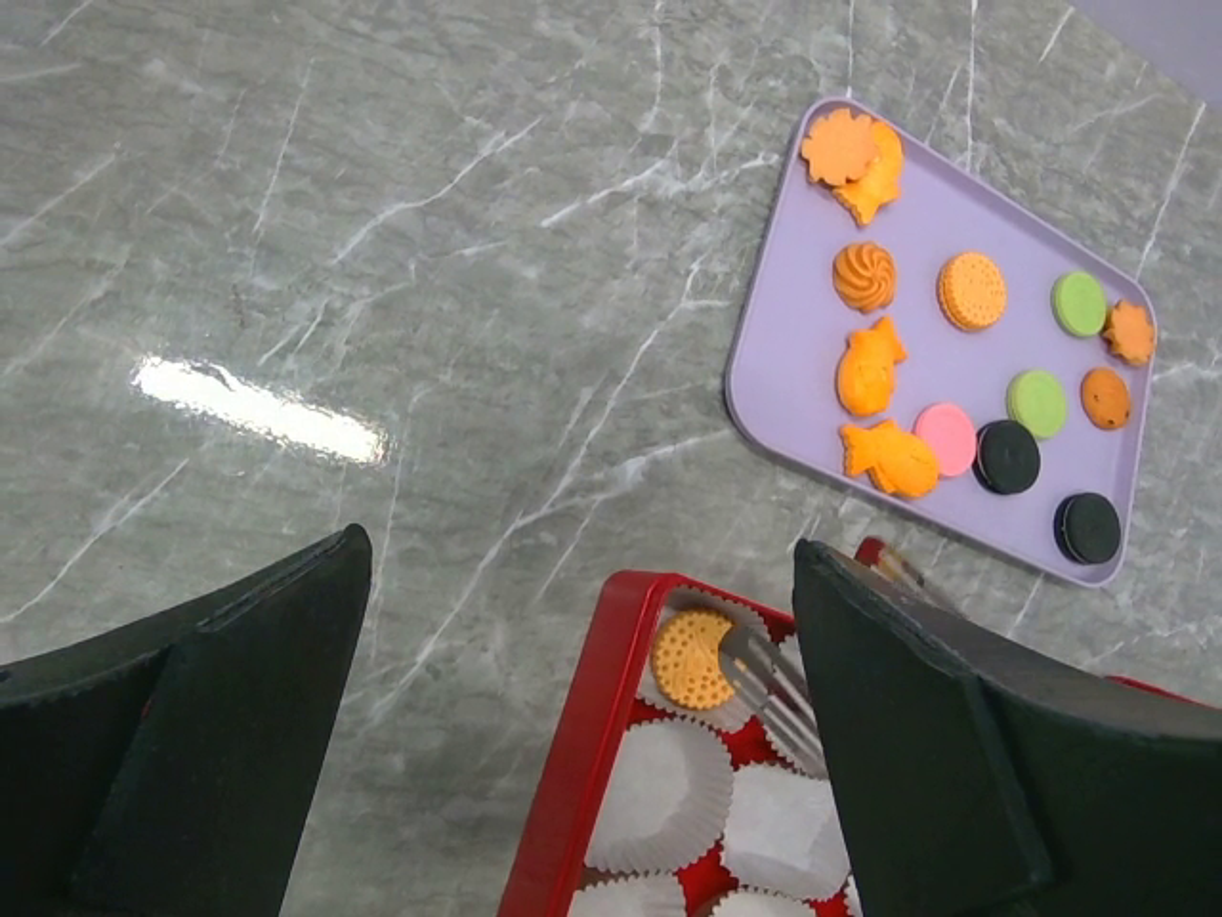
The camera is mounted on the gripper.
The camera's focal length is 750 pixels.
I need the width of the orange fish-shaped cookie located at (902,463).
about 3.6cm
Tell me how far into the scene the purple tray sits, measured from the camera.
about 42.0cm
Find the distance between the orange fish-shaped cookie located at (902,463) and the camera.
about 41.7cm
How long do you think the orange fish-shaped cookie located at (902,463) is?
about 6.2cm
